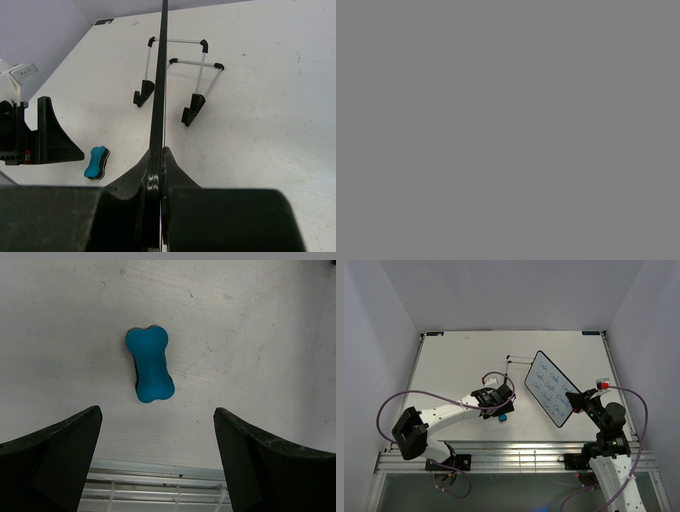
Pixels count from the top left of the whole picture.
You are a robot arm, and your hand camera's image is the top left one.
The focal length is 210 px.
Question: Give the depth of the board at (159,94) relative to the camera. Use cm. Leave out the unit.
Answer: 11.4

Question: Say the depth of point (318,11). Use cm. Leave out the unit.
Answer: 45.5

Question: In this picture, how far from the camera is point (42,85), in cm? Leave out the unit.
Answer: 78.0

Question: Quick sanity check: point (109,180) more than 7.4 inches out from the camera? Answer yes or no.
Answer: Yes.

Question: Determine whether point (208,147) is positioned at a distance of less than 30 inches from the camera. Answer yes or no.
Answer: Yes.

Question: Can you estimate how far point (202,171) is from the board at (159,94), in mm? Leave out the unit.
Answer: 270

